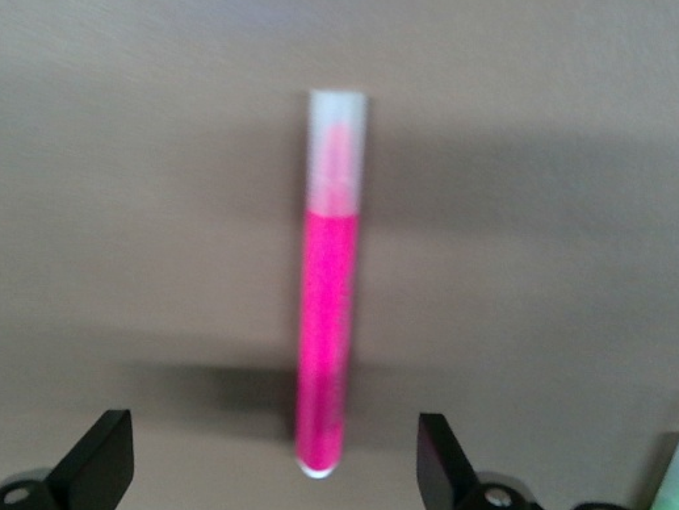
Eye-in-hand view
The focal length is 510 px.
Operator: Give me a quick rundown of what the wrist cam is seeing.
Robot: A single pen or marker lies on a plain greyish-beige surface, roughly upright in the frame and a bit blurry. Two gripper fingers show at the bottom edge, and soft shadows fall across the surface. A sliver of something else pokes in at the lower right corner.
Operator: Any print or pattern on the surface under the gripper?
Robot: No print that I can see, just a plain surface with soft shadow bands across it.
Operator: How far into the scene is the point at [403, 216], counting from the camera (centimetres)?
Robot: 16.5 cm.
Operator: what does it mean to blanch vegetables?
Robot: Boil briefly, then chill in ice water
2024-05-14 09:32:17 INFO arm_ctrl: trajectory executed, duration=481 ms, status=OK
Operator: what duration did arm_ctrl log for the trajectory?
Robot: 481 ms
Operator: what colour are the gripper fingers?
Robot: Black
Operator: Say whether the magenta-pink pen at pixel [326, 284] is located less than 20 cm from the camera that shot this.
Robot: yes
